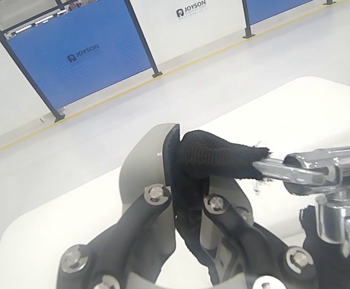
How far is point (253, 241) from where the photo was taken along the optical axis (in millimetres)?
74

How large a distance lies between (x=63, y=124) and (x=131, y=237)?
129.72 inches

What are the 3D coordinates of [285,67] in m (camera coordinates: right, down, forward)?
(1.122, -0.785, 2.215)

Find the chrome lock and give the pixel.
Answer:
[341, 169]

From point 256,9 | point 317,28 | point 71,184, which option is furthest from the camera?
point 256,9

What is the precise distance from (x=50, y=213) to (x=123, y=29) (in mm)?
2857

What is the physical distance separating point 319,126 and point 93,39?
9.886 ft

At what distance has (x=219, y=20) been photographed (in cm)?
312.0

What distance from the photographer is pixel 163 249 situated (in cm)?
9.3

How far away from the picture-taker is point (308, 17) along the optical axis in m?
3.173

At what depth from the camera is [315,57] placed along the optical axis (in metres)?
2.195

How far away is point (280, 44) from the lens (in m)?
2.714

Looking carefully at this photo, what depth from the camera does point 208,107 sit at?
210.5 cm

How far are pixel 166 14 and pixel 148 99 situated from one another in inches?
46.85

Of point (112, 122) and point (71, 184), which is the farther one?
point (112, 122)

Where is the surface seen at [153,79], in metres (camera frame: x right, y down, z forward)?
(-0.308, -0.944, 3.262)

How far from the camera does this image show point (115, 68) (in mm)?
3121

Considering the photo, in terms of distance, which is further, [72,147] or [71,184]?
[72,147]
